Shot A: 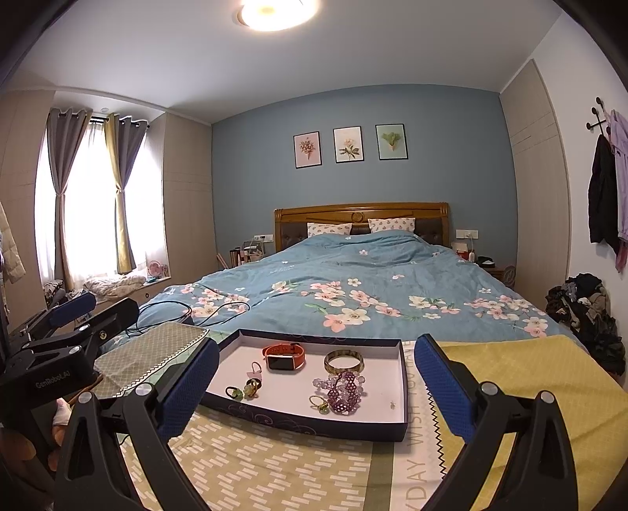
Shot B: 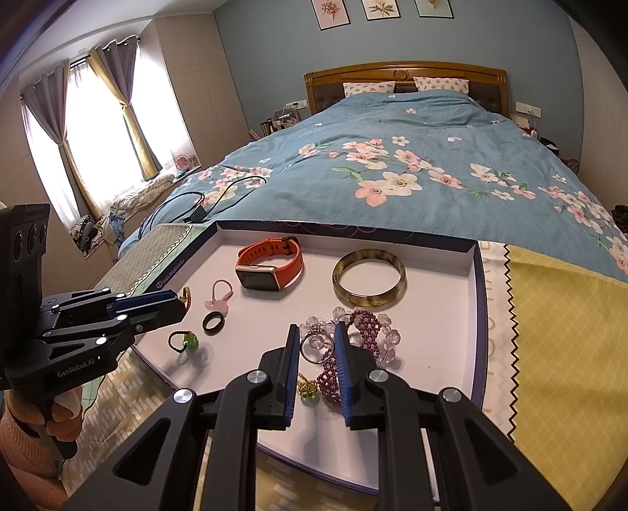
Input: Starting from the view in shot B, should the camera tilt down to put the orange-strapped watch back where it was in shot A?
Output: no
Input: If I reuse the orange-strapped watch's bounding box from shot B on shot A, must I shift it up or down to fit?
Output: down
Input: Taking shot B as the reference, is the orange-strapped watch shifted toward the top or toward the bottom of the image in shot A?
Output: toward the bottom
